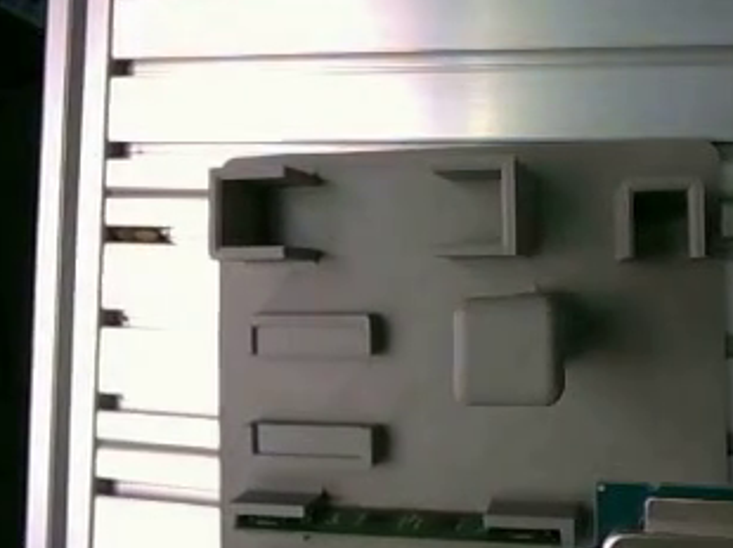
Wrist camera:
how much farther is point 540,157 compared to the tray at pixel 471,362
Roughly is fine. About 116 mm
